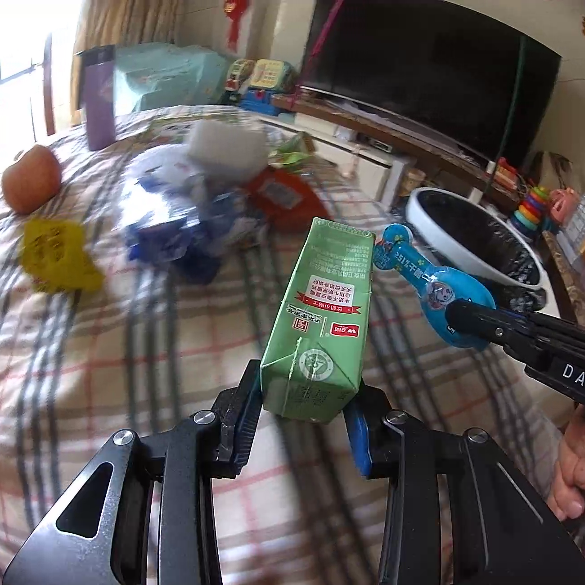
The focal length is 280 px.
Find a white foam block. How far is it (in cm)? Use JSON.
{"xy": [228, 151], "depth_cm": 16.1}
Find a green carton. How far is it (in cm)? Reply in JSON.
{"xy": [311, 370], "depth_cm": 8.5}
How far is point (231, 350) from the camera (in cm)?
15.4
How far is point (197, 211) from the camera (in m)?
0.143
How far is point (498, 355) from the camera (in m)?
0.184
